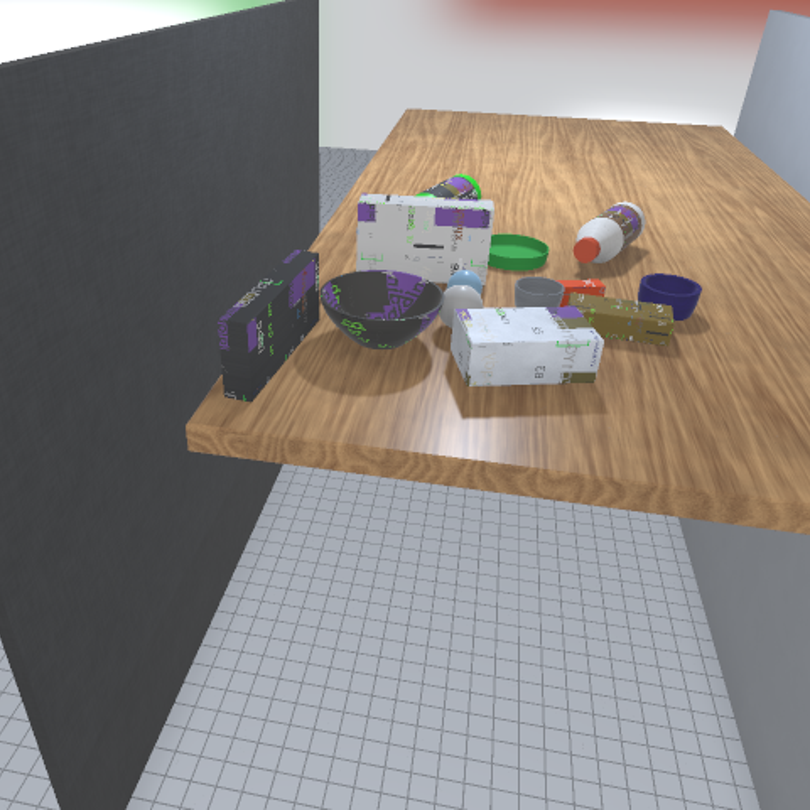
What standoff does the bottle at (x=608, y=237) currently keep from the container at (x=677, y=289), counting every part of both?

8.3 centimetres

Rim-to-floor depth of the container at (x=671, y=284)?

2.4 centimetres

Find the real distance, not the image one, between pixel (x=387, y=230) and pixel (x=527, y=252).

22.3 centimetres

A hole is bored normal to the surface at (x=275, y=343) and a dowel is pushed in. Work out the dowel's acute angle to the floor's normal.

90 degrees

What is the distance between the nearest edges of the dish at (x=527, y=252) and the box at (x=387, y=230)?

2.7 centimetres

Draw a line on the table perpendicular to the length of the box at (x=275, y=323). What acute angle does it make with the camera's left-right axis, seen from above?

12 degrees

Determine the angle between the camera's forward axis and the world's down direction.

58 degrees

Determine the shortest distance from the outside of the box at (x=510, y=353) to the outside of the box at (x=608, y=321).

3.4 centimetres

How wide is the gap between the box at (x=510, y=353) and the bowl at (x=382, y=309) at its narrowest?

1.3 centimetres

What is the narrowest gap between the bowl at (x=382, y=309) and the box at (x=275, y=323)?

1.0 centimetres

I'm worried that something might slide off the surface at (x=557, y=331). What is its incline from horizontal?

0 degrees

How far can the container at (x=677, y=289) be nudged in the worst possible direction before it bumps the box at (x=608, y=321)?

1.6 centimetres

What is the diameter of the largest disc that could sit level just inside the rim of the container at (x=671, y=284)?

5.4 centimetres

